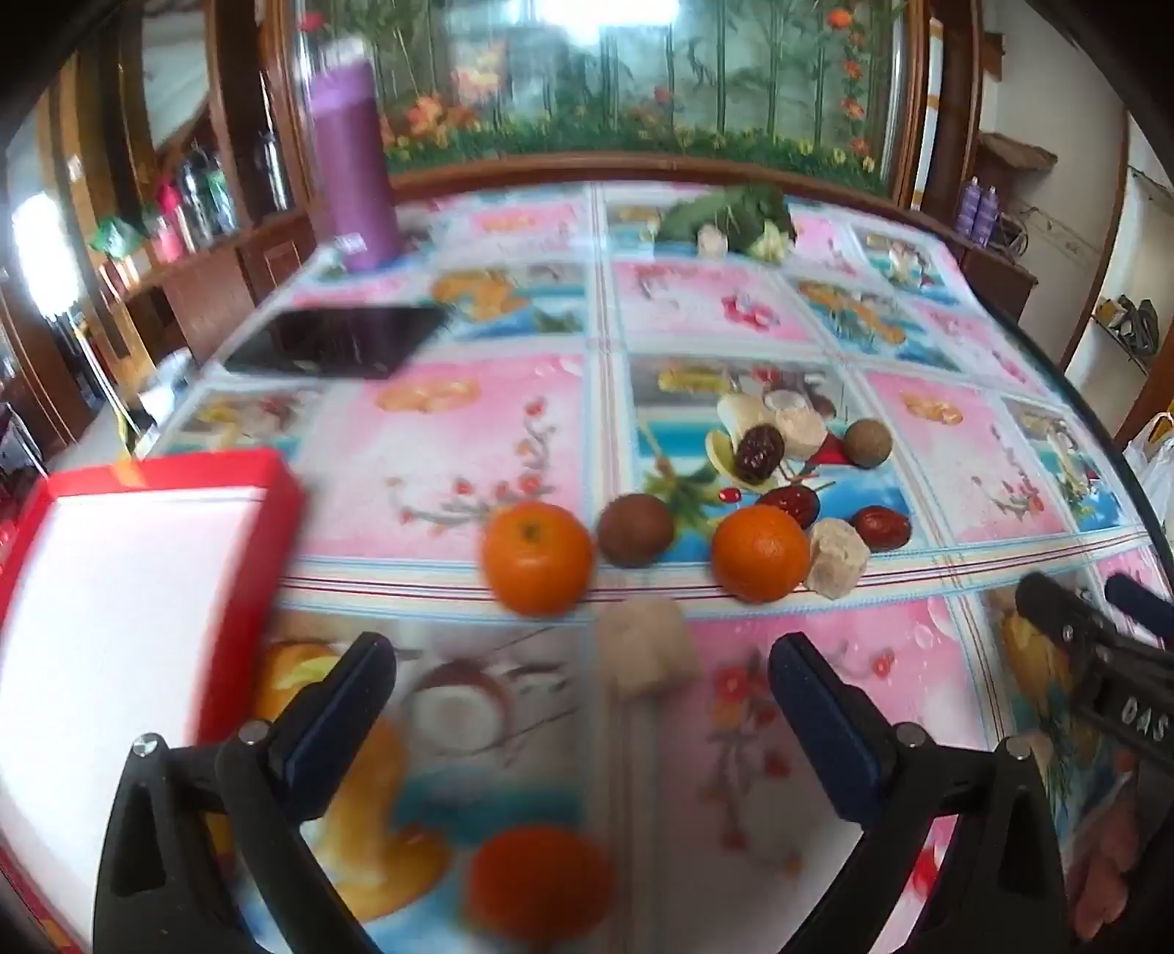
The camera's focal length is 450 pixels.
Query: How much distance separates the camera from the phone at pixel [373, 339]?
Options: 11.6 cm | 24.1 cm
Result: 24.1 cm
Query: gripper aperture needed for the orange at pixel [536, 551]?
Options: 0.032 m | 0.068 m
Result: 0.032 m
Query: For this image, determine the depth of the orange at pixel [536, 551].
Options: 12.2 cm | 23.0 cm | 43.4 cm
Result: 12.2 cm
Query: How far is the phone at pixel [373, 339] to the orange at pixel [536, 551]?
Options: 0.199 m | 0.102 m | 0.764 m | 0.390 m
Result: 0.199 m
